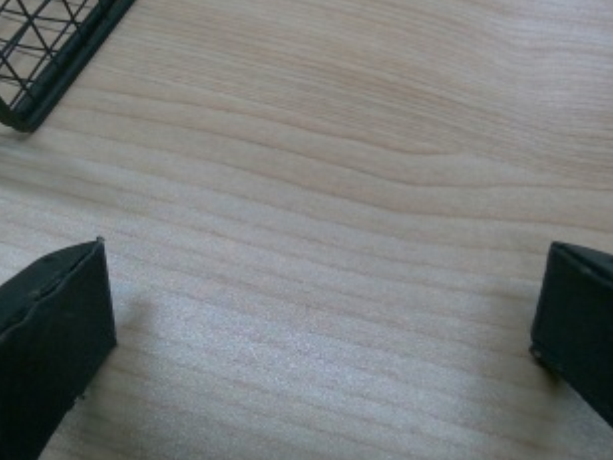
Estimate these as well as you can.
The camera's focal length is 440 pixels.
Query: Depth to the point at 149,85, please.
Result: Approximately 12.6 cm.
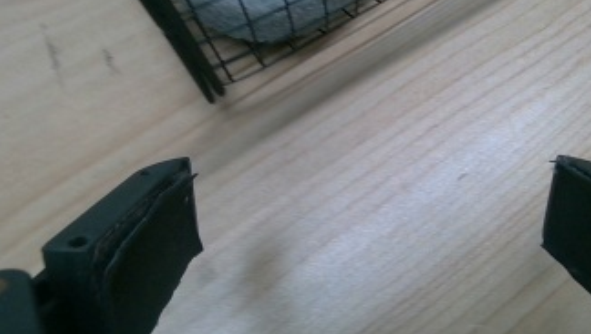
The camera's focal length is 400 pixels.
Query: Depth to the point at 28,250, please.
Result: Approximately 14.3 cm.
